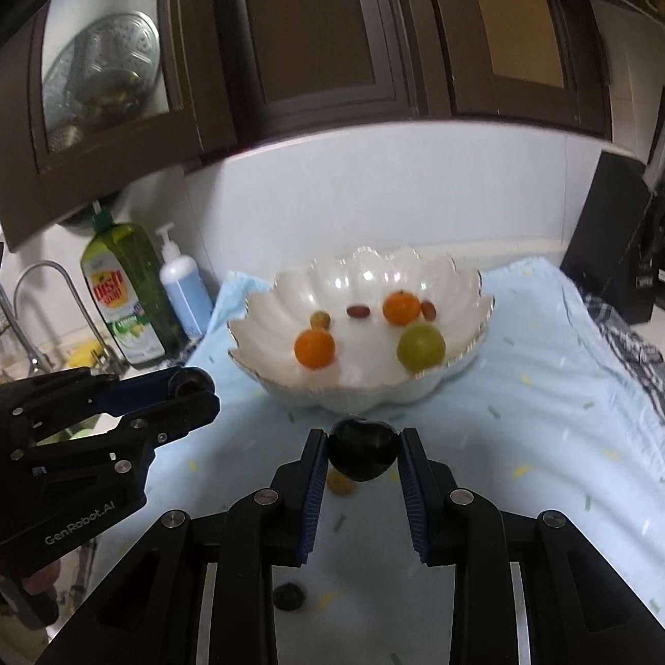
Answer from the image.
<question>Imagine sliding the green fruit @ (422, 347) to where the white scalloped bowl @ (364, 377) is: how far left/right, up/down and forward/back does it go, by the camera's axes?</question>
<answer>2.1 inches left, 1.2 inches down, 1.4 inches forward</answer>
<question>In the wrist camera image, does the green fruit @ (422, 347) need to be moved right or left to be at the orange fruit @ (313, 347)?</question>
<answer>left</answer>
<question>Looking at this image, is the orange fruit @ (313, 347) too wide for a gripper whose fingers open to 0.73 inches?</question>
<answer>yes</answer>
